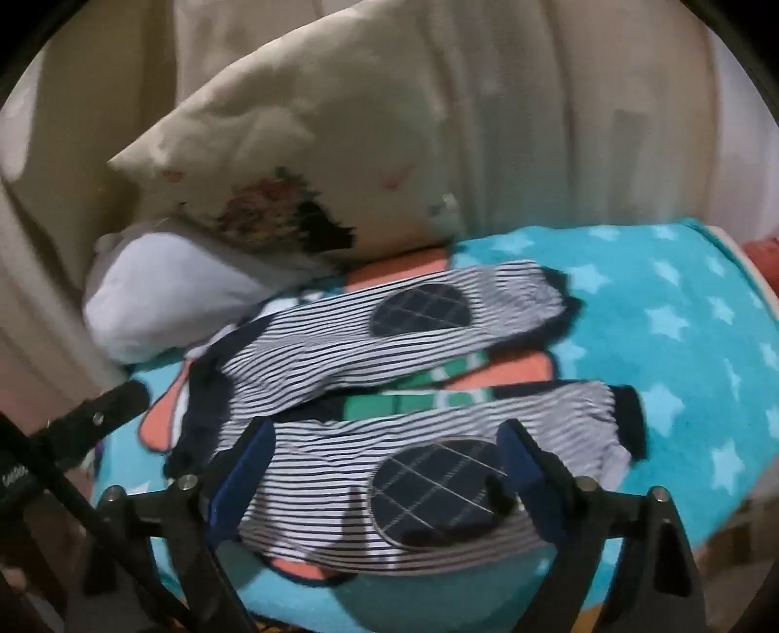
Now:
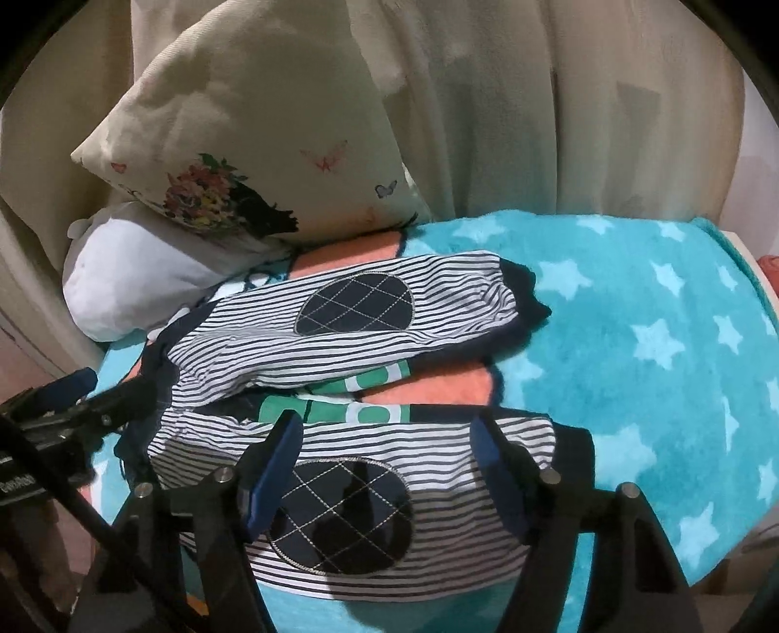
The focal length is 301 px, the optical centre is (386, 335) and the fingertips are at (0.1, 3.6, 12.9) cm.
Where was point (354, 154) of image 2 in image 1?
[416, 176]
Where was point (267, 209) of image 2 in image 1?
[329, 225]
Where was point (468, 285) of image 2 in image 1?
[517, 288]
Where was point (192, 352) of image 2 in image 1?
[257, 362]
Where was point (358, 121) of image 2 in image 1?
[423, 146]
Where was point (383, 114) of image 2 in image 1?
[438, 142]
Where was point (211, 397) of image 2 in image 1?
[288, 403]
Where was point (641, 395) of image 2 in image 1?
[663, 359]
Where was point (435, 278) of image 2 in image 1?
[488, 284]
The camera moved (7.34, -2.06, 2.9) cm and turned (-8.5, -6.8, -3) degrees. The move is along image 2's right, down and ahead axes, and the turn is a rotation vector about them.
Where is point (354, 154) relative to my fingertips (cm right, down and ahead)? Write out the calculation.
Same point in image 1: (416, 176)
Lens distortion: too large to triangulate
Depth: about 22.4 cm
Right of the camera: about -2.8 cm
Down from the camera: about -15.6 cm
From the fingertips = (right, down, depth) - fingertips = (-2.8, -15.6, 22.4) - (0.1, 3.6, 12.9) = (-2.9, -19.2, 9.5) cm
Is that point where the fingertips would close? no
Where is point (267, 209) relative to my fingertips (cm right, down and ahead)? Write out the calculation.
Same point in image 1: (329, 225)
Lens distortion: too large to triangulate
Depth: about 26.2 cm
Right of the camera: about -11.8 cm
Down from the camera: about -12.5 cm
From the fingertips = (right, down, depth) - fingertips = (-11.8, -12.5, 26.2) - (0.1, 3.6, 12.9) = (-11.9, -16.1, 13.3) cm
Is that point where the fingertips would close? no
